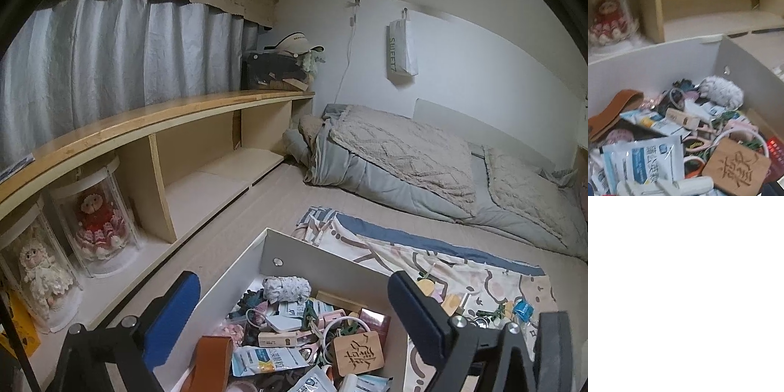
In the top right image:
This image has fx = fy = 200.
End to end, the grey fluffy ball at (722, 91) spans about 8 cm.
Between the carved wooden tag at (736, 168) and the grey fluffy ball at (722, 91), the nearer to the camera turns out to be the carved wooden tag.
A grasp on the grey fluffy ball at (722, 91) requires a jaw opening of about 5 cm.
